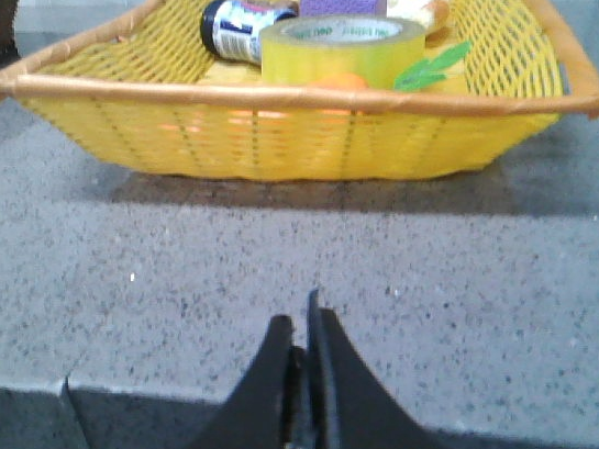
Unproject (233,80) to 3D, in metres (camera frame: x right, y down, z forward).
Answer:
(-0.054, -0.119, 0.443)

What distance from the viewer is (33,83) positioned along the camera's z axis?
0.267m

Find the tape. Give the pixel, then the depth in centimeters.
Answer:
(342, 52), 32.2 centimeters

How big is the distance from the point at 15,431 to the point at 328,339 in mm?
166

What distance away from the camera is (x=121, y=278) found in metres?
0.243

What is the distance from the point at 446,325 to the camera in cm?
21.1

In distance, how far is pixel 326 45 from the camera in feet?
1.074

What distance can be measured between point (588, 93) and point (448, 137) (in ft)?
0.208

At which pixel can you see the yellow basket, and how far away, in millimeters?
(277,133), 277 millimeters

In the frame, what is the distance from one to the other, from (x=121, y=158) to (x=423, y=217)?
0.570 ft

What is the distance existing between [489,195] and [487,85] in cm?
10.8

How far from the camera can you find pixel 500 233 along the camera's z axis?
0.260m

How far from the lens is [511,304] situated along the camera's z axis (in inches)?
8.62

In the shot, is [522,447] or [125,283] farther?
[125,283]

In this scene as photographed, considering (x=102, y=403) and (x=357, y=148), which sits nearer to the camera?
(x=102, y=403)

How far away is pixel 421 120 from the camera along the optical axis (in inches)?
10.30

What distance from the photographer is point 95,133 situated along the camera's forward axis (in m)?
0.298

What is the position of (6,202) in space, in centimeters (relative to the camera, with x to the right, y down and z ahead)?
(-16.4, -1.2, 30.3)

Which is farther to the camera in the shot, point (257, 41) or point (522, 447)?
point (257, 41)
